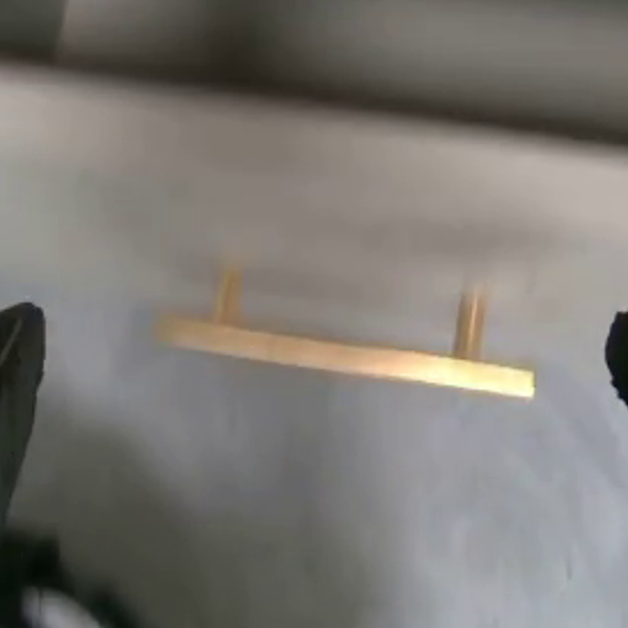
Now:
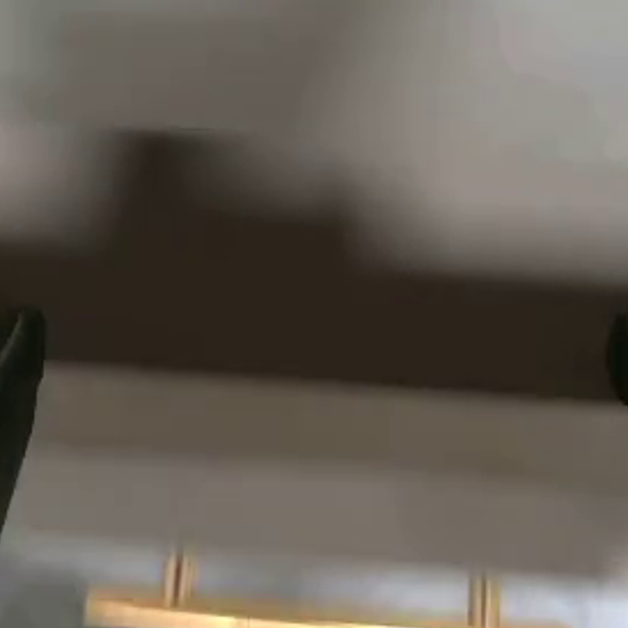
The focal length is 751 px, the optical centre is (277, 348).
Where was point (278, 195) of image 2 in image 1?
[321, 39]
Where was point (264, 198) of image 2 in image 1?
[309, 41]
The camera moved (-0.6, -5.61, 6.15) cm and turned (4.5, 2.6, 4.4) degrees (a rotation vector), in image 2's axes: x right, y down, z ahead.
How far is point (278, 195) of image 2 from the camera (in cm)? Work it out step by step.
Match in image 1: (321, 39)
Lens distortion: small
With the camera's turn undone = (321, 39) rotated by (-4.5, -2.6, -4.4) degrees = (265, 105)
Shift in y = 105 − 195 = -90 px
Pixels from centre = 105 − 348 = -243 px
Depth = (focal length × move down − pixels from centre × move ahead) ÷ shift = (751 × (-5.61) − (-243) × 6.15) ÷ (-90) = (-4213.11 − (-1494.45)) ÷ (-90) = -2718.66 ÷ (-90) = 30.2 cm
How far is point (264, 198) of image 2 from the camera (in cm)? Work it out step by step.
Match in image 1: (309, 41)
Lens distortion: small
With the camera's turn undone = (309, 41) rotated by (-4.5, -2.6, -4.4) degrees = (254, 108)
Shift in y = 108 − 198 = -90 px
Pixels from centre = 108 − 348 = -240 px
Depth = (focal length × move down − pixels from centre × move ahead) ÷ shift = (751 × (-5.61) − (-240) × 6.15) ÷ (-90) = (-4213.11 − (-1476)) ÷ (-90) = -2737.11 ÷ (-90) = 30.4 cm
